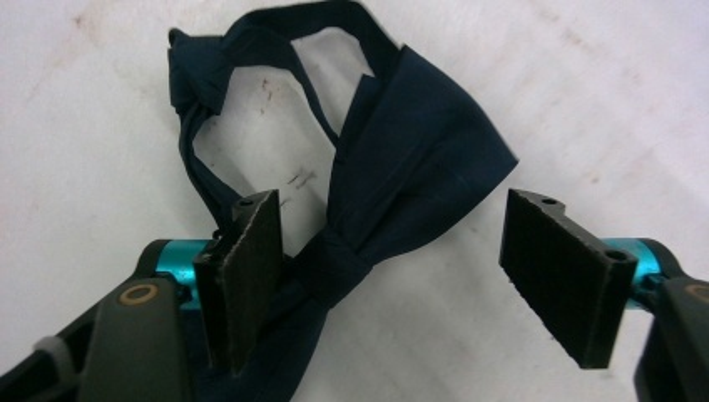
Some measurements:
point [581, 267] distance from viewpoint:
6.6 centimeters.
depth at point [669, 210]:
11.3 centimeters.
sensor-to-point [137, 226] distance:
12.0 centimeters.
